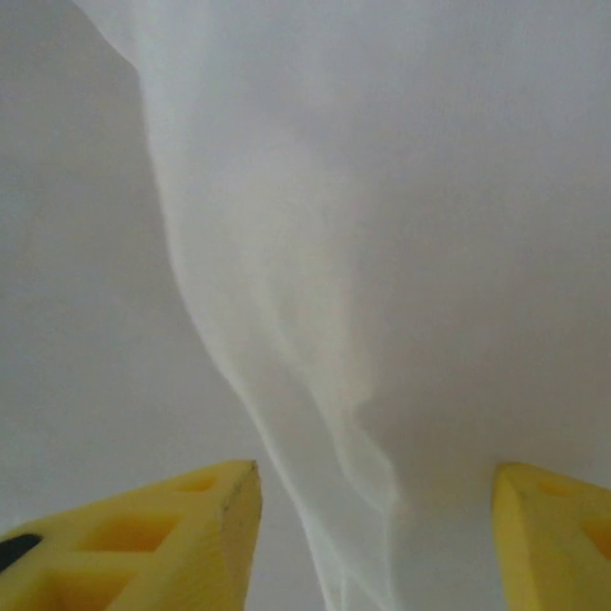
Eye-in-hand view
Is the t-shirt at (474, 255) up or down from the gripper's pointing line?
Up
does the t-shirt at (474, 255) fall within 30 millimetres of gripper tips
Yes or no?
No
